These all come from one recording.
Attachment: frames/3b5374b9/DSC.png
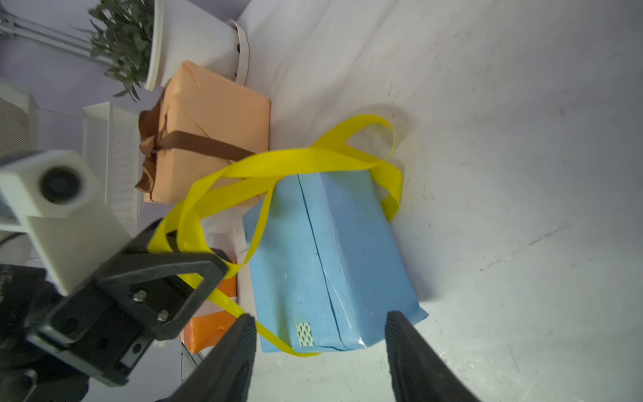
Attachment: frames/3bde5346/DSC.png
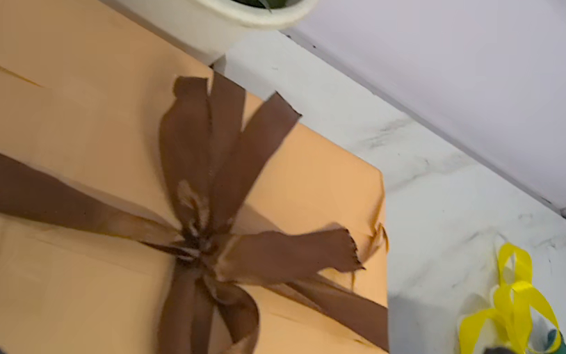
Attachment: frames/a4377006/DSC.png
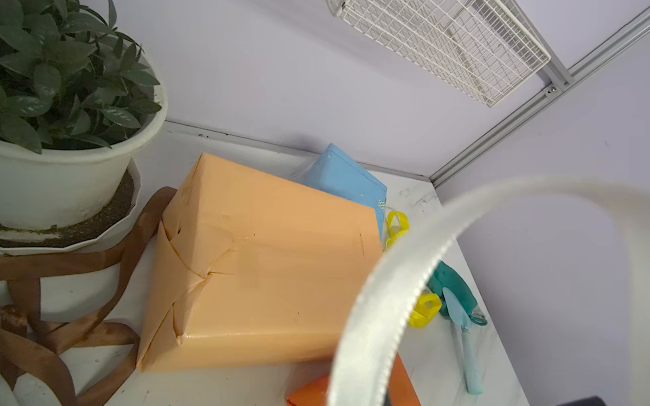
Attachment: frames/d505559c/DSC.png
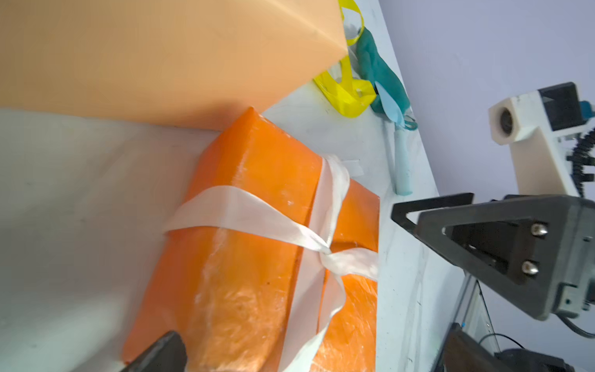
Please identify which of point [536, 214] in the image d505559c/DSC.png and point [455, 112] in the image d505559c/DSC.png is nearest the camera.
Point [536, 214] in the image d505559c/DSC.png.

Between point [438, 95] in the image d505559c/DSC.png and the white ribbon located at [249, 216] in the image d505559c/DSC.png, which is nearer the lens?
The white ribbon located at [249, 216] in the image d505559c/DSC.png.

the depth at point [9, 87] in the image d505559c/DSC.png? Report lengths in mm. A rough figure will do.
133 mm.

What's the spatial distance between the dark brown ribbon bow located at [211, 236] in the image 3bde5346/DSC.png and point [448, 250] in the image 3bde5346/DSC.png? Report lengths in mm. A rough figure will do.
450 mm.

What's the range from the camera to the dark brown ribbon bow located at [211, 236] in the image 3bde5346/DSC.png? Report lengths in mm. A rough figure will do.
186 mm.

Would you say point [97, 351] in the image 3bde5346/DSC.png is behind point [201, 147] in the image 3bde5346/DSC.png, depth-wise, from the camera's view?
No.

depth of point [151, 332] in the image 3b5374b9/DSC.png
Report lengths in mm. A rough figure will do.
163 mm.

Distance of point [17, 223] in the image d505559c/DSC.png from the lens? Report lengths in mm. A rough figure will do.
142 mm.

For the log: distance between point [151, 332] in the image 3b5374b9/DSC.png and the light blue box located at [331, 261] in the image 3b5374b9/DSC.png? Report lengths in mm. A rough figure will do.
139 mm.

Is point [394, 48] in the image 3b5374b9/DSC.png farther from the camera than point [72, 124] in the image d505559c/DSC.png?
Yes.

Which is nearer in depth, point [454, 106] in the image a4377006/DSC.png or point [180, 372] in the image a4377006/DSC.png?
Point [180, 372] in the image a4377006/DSC.png.

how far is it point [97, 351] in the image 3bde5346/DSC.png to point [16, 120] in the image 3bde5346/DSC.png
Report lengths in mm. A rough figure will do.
79 mm.

